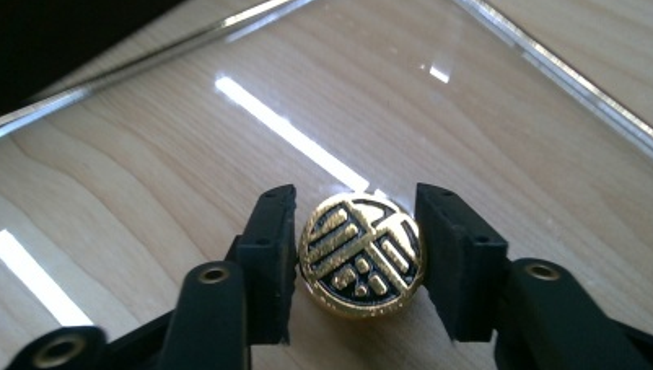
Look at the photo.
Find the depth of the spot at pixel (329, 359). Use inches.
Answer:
4.1 inches
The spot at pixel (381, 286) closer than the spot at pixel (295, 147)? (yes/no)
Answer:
Yes
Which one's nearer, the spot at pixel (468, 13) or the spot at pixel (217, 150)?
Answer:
The spot at pixel (217, 150)
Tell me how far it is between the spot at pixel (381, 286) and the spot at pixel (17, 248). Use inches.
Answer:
4.9 inches
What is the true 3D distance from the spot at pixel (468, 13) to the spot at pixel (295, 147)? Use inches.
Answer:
4.4 inches
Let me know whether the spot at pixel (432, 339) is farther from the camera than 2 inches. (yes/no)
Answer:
Yes
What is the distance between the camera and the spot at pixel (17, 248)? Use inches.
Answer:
4.7 inches
